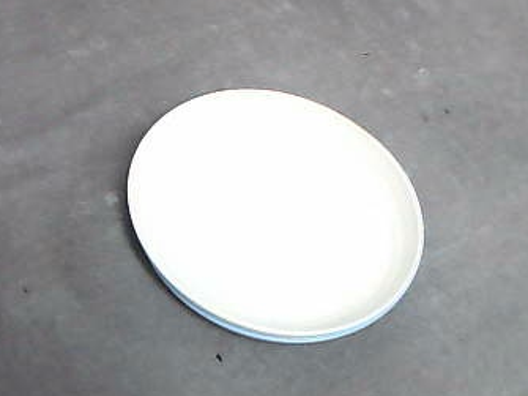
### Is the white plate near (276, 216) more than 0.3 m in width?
No.

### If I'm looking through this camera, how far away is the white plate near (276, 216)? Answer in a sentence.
The estimated depth of the white plate near (276, 216) from the camera is 0.504 m.

